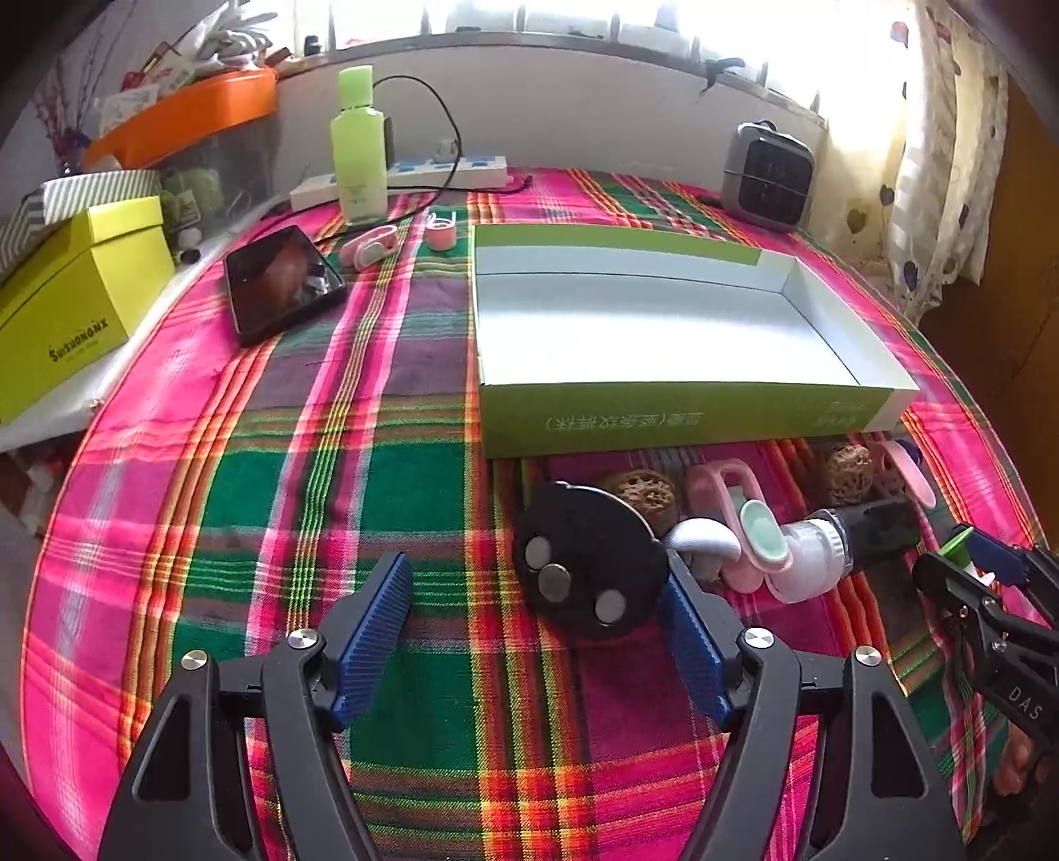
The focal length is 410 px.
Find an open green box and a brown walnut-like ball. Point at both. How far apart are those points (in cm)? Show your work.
Open green box: at (682, 413), depth: about 13.9 cm
Brown walnut-like ball: at (641, 488), depth: about 11.8 cm
Gap across the image: about 3.2 cm
Depth gap = 13.9 - 11.8 = 2.1 cm
Straight-line distance = sqrt(gap across the image^2 + depth gap^2) = sqrt(3.2^2 + 2.1^2) = 3.8 cm
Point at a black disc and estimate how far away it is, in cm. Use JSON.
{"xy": [586, 570], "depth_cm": 10.4}
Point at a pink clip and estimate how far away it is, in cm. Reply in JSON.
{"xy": [719, 485], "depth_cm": 12.2}
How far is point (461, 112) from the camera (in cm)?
43.6
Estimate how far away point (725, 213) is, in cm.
40.4
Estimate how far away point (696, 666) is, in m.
0.076
